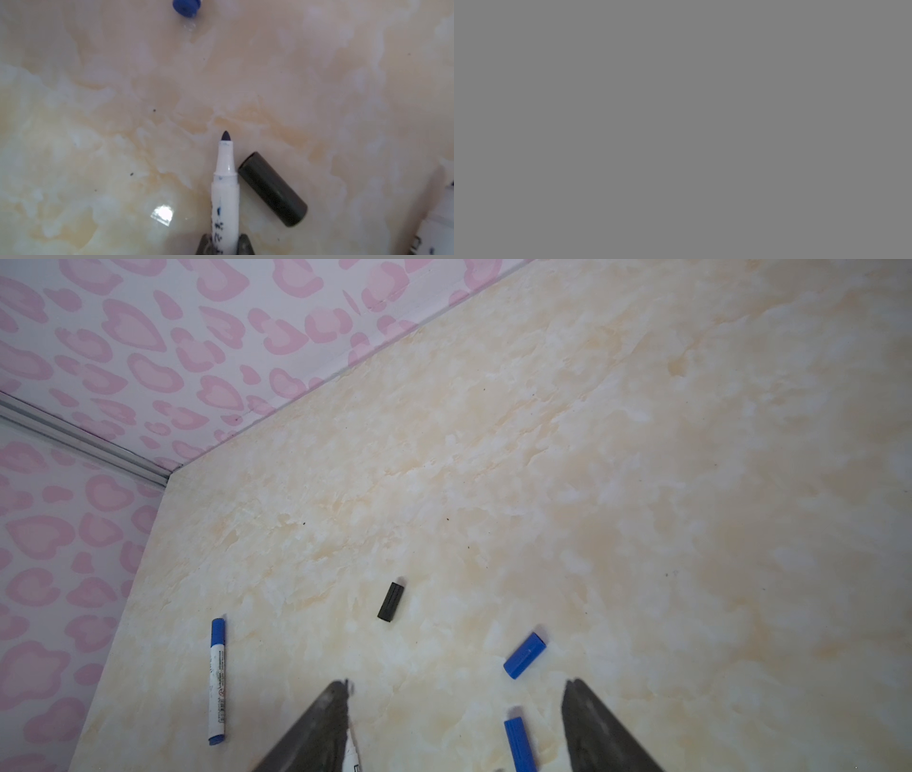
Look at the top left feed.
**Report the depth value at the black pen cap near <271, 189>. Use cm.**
9.0 cm

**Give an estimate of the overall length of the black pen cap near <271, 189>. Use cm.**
3.8 cm

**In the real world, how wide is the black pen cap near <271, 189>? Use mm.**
13 mm

